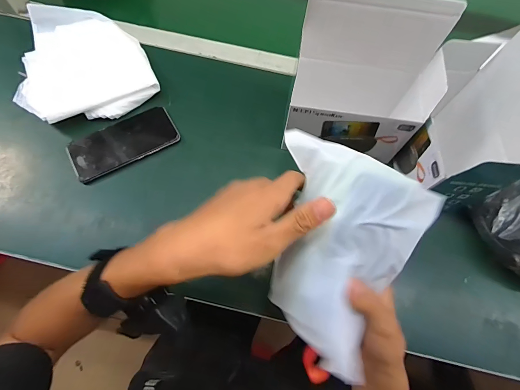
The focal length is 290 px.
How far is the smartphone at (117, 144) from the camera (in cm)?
44.3
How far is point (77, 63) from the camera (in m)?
0.45
